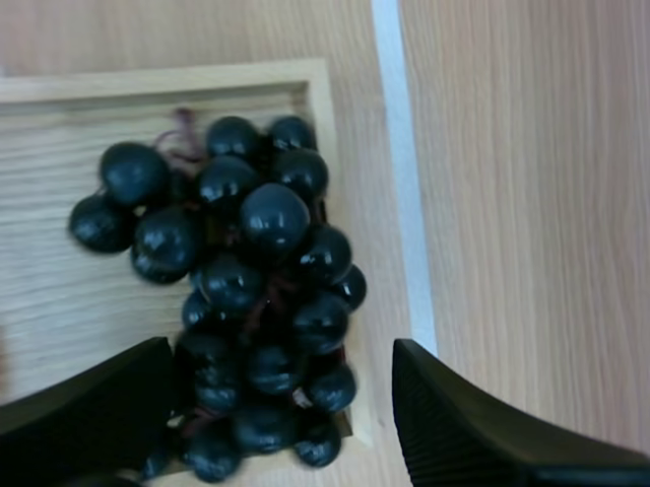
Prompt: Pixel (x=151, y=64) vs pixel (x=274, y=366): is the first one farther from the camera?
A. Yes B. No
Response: A.

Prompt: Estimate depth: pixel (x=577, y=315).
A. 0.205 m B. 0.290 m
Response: A.

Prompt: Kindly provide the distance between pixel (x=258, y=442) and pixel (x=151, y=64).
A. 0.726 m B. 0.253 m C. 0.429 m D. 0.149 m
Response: D.

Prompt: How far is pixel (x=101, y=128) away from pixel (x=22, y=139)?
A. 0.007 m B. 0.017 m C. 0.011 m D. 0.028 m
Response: D.

